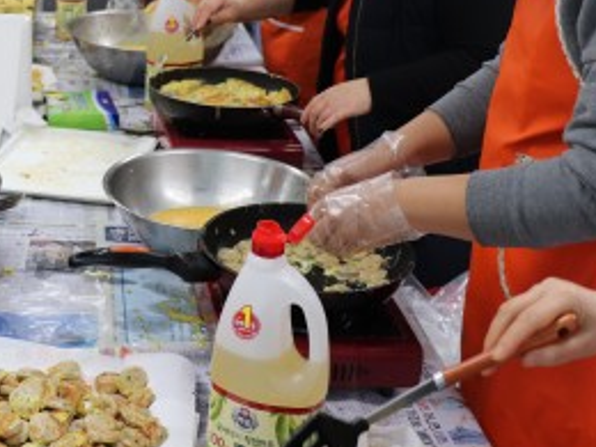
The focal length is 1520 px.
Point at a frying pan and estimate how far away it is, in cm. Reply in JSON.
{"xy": [244, 230], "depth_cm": 202.5}
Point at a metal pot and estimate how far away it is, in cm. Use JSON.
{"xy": [193, 189], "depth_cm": 237.1}
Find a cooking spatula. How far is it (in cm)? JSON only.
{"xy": [344, 438], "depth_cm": 154.3}
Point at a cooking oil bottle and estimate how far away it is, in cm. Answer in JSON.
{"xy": [264, 361], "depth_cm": 158.1}
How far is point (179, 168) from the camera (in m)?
2.375
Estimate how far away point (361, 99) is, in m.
2.538
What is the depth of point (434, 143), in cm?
220.4
